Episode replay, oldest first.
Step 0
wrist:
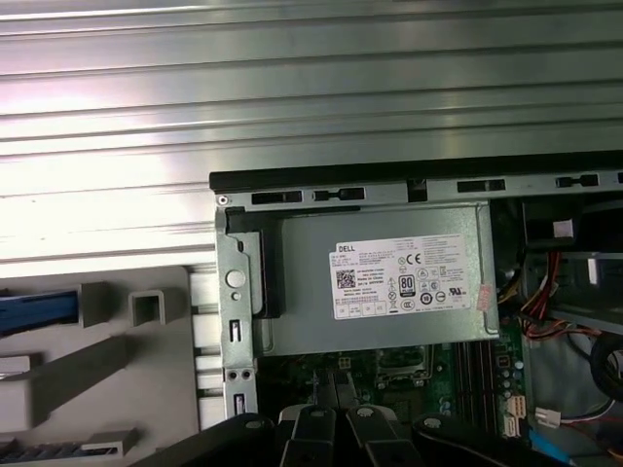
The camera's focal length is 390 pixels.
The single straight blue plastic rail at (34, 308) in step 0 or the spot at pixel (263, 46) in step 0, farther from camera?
My answer is the spot at pixel (263, 46) in step 0.
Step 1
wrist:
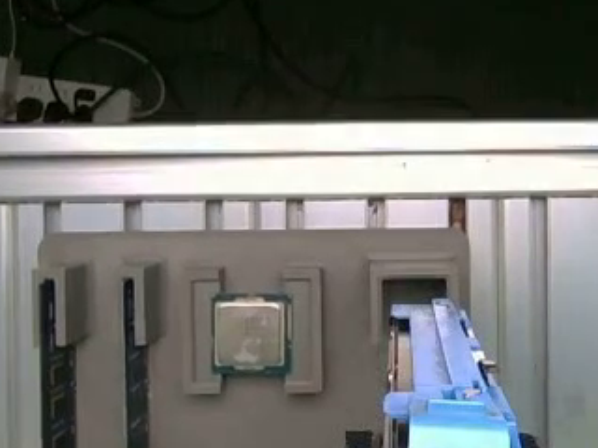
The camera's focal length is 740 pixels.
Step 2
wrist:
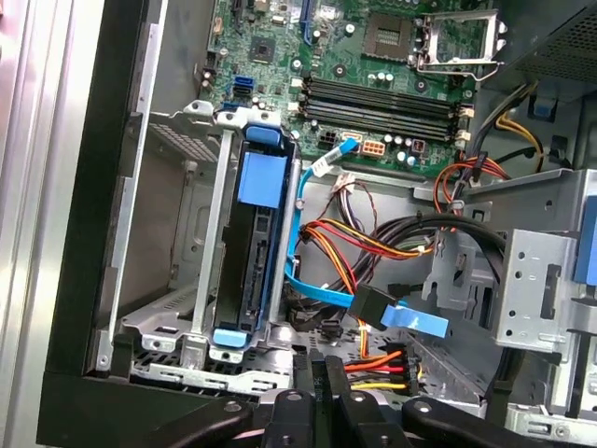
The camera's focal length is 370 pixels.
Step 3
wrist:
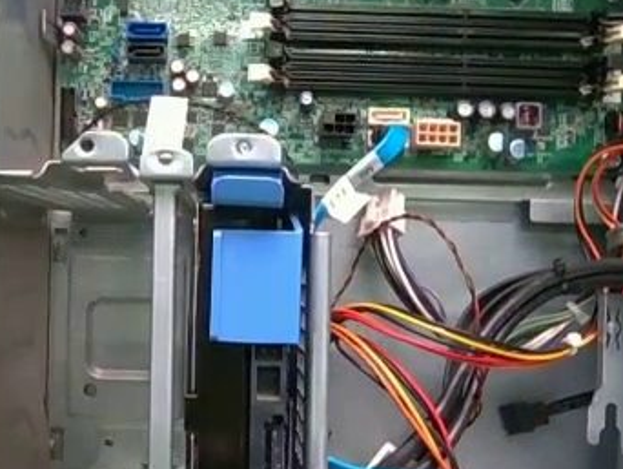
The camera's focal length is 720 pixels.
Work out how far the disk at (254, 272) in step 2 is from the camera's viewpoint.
Its depth is about 196 mm.
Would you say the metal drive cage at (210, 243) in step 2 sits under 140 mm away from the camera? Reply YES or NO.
NO
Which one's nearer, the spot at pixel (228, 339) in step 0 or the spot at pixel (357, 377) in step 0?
Closer: the spot at pixel (228, 339) in step 0
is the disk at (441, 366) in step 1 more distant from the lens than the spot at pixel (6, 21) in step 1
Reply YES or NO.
NO
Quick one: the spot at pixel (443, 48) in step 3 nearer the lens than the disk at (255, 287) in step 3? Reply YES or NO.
NO
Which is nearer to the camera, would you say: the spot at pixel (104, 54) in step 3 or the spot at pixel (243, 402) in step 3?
The spot at pixel (243, 402) in step 3, by the look of it.
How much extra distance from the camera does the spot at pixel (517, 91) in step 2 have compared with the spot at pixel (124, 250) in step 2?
144 mm farther.
